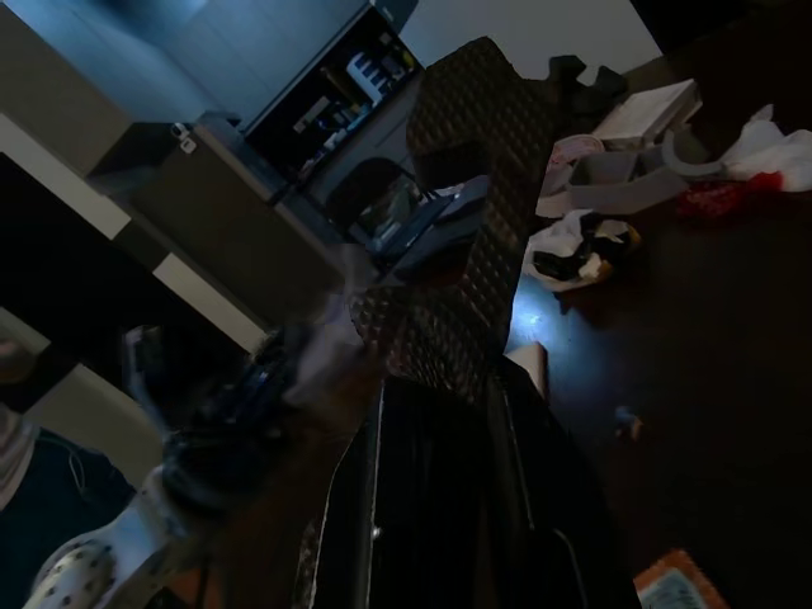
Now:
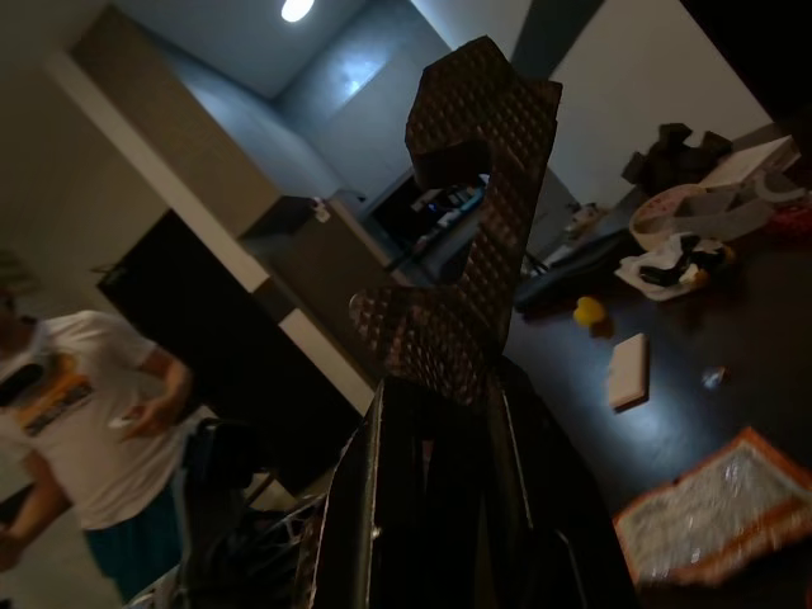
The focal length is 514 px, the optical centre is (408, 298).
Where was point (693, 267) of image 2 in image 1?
[595, 257]
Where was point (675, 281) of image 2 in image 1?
[574, 273]
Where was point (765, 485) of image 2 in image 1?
out of view
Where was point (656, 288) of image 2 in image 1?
[552, 279]
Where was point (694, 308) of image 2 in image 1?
[595, 309]
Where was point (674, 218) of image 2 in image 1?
[571, 187]
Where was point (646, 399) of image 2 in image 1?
hidden
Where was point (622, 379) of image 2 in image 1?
hidden
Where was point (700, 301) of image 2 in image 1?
[602, 298]
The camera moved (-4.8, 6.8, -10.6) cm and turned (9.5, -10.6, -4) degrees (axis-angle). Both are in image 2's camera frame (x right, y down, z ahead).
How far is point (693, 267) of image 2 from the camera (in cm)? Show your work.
Match in image 1: (595, 257)
Lens distortion: small
With the camera's turn undone = (595, 257) rotated by (-9.5, 10.6, 4) degrees = (712, 361)
Shift in y = 361 - 267 = 94 px
Pixels from centre = 361 - 298 = 63 px
Depth = (focal length * move down - pixels from centre * move ahead) / shift = (514 * 6.8 - 63 * (-10.6)) / 94 = (3495.2 - (-667.8)) / 94 = 4163 / 94 = 44.3 cm
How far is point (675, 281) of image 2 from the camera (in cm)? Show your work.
Match in image 1: (574, 273)
Lens distortion: small
With the camera's turn undone = (574, 273) rotated by (-9.5, 10.6, 4) degrees = (687, 377)
Shift in y = 377 - 281 = 96 px
Pixels from centre = 377 - 298 = 79 px
Depth = (focal length * move down - pixels from centre * move ahead) / shift = (514 * 6.8 - 79 * (-10.6)) / 96 = (3495.2 - (-837.4)) / 96 = 4332.6 / 96 = 45.1 cm
